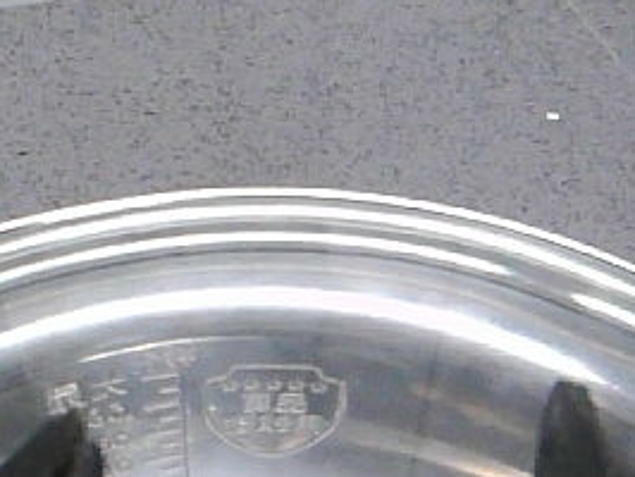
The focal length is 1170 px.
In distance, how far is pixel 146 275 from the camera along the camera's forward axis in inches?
8.25

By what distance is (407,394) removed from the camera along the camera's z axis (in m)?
0.213

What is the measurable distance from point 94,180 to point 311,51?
0.114 metres

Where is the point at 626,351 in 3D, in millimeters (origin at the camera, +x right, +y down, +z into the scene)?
(54, 20, 203)

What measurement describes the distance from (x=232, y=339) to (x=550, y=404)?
0.297 ft

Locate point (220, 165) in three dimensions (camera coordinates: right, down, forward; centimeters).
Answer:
(-3.5, -2.6, 42.5)

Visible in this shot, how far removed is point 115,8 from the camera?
0.488 m

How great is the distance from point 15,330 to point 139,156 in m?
0.230

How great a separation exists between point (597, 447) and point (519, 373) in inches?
3.74

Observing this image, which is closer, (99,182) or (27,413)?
(27,413)

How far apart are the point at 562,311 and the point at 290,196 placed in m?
0.054

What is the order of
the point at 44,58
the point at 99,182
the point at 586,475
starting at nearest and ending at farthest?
the point at 586,475 < the point at 99,182 < the point at 44,58

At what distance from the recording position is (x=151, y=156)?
427mm

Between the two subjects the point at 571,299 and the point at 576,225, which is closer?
the point at 571,299

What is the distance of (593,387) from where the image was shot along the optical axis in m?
0.203

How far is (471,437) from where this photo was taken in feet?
0.693

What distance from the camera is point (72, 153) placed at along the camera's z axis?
0.424 metres

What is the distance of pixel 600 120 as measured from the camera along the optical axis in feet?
1.510

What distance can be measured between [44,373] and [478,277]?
7.8 centimetres

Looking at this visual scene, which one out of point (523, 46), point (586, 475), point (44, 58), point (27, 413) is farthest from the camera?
point (523, 46)

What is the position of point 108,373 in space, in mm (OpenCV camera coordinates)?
(-37, 24, 207)

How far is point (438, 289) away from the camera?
21.2 centimetres

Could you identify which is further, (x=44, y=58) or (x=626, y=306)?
(x=44, y=58)
